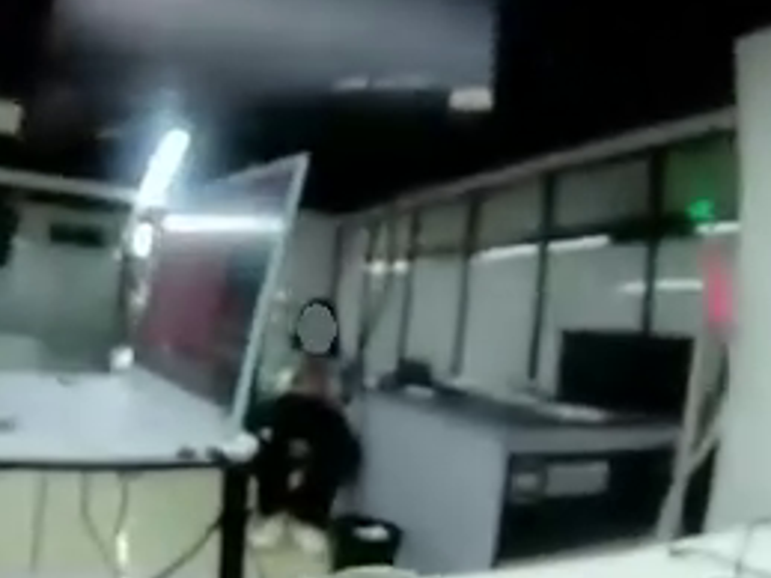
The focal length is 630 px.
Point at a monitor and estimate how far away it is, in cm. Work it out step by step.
Position in the image: (221, 233)
Edges: (184, 389), (239, 173)
Size in pixels = √((239 − 184)² + (389 − 173)²) = 223 px
Physical size ≈ 22.2 cm
Distance = focal length × physical size ÷ size in pixels = 630 × 22.2 ÷ 223 = 62.7 cm
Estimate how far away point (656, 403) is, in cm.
267.2
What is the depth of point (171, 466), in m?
0.47
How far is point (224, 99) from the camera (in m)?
0.57
